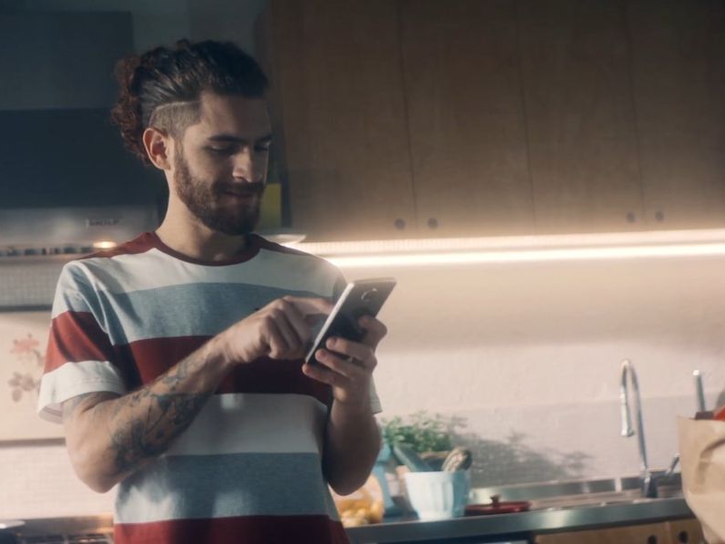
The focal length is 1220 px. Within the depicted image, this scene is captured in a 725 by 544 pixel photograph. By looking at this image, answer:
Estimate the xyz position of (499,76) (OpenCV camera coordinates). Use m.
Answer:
(0.36, -0.51, 3.23)

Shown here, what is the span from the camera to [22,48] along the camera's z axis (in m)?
3.11

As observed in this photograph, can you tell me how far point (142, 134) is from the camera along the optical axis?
139cm

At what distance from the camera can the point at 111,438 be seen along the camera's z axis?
3.89 ft

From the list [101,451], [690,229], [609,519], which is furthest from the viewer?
[690,229]

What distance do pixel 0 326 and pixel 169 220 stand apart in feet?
6.65

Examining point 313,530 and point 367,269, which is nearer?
point 313,530

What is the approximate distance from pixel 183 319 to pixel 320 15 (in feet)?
6.52

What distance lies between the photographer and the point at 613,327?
11.9 feet

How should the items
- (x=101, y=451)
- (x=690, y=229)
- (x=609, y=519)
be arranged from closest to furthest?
1. (x=101, y=451)
2. (x=609, y=519)
3. (x=690, y=229)

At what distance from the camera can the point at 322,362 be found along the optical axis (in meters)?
1.21

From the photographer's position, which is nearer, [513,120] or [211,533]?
[211,533]

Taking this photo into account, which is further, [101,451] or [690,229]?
[690,229]

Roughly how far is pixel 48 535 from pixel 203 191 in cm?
201

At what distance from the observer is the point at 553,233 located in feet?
10.5

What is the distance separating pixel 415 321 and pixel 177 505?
2.30 metres

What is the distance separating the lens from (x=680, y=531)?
112 inches

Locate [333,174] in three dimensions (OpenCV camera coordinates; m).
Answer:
(-0.07, -0.24, 3.06)

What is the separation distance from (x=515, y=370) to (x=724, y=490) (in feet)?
6.33

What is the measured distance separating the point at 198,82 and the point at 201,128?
55 millimetres

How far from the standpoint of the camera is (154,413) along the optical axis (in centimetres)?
116

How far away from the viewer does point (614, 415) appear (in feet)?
11.8

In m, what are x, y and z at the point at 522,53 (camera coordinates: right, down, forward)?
(0.42, -0.57, 3.26)
